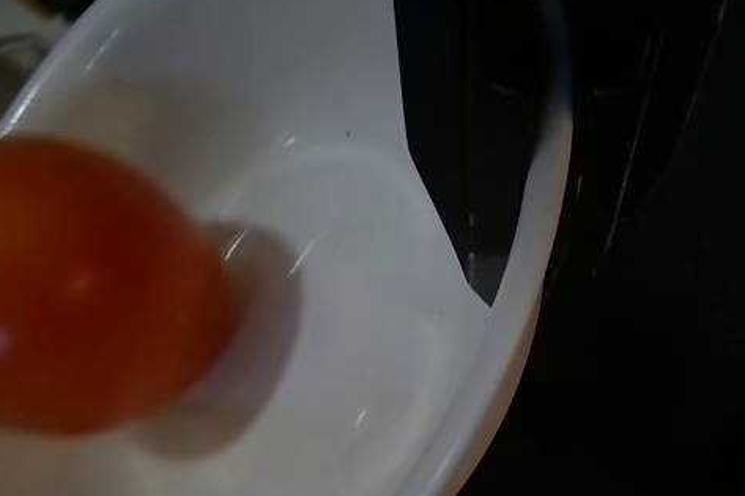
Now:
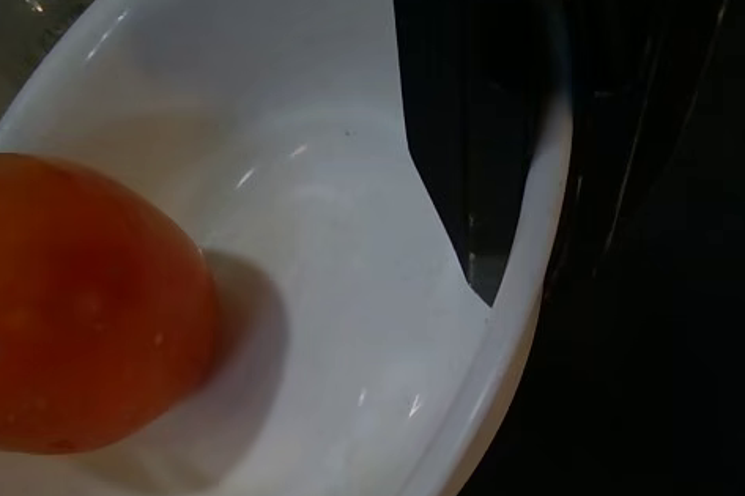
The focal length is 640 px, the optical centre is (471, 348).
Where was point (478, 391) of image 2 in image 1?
moved
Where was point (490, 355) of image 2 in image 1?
moved
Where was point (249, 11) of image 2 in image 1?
out of view
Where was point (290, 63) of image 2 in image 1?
out of view
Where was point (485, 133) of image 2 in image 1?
on the gripper
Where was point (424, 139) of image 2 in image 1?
on the gripper
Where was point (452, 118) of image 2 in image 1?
on the gripper
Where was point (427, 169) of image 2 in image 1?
on the gripper
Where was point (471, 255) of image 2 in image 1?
on the gripper
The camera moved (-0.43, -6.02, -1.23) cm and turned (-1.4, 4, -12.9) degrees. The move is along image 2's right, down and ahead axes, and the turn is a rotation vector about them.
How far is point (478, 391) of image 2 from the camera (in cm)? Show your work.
Same point in image 1: it moved, so can't triangulate
Estimated depth: about 7.2 cm
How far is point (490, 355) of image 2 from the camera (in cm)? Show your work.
Same point in image 1: it moved, so can't triangulate
Estimated depth: about 7.2 cm
